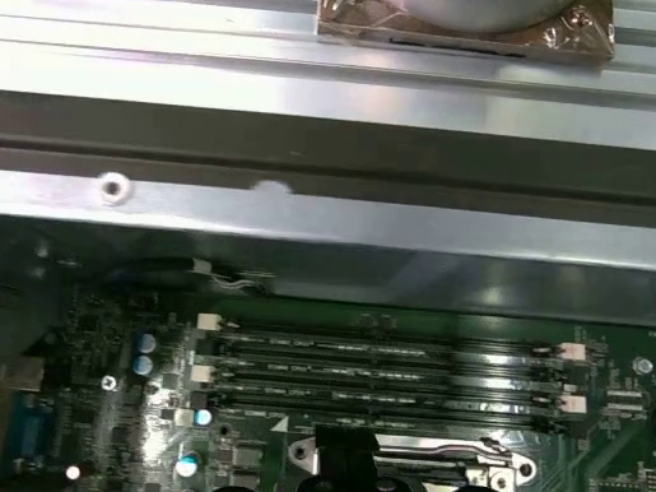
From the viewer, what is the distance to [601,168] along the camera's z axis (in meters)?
0.079

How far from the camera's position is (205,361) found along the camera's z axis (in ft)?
0.662

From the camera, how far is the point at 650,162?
7.9 centimetres

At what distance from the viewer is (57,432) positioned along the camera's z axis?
20.5cm

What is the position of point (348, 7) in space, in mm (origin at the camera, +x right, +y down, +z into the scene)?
(11, -127, 271)

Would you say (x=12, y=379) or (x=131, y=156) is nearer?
(x=131, y=156)

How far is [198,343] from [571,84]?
236 mm

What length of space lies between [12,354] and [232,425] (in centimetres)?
8.9

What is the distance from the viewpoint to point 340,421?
21.1 cm

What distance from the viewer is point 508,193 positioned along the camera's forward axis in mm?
78

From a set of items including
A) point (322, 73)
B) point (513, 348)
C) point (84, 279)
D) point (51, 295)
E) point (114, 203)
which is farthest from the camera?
point (322, 73)

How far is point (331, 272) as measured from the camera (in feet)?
0.563

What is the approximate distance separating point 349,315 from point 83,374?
0.117 meters

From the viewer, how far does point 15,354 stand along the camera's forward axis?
0.166m

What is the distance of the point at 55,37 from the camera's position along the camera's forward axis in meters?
0.257

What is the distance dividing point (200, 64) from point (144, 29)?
0.116ft

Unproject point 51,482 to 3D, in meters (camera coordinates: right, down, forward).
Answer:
(-0.110, 0.094, 0.193)

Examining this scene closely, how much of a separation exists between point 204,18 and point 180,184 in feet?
0.747

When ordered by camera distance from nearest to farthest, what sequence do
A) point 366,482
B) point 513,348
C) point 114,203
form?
point 114,203 < point 366,482 < point 513,348

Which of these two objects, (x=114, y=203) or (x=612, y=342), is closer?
(x=114, y=203)

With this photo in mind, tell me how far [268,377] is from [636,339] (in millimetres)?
165

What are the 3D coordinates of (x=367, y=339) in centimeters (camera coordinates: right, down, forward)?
(1.7, 4.1, 21.9)

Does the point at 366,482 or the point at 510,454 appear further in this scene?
the point at 510,454
